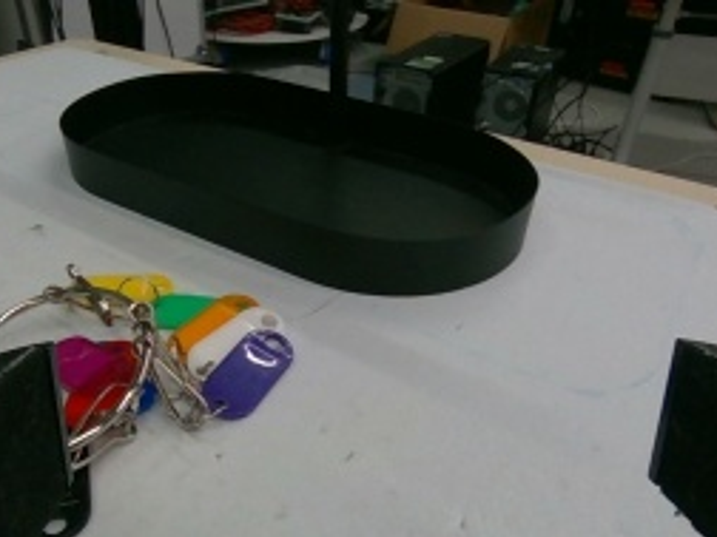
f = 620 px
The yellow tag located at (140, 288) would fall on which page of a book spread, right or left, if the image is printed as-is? Left
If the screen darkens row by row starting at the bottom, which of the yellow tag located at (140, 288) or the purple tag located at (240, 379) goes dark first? The purple tag
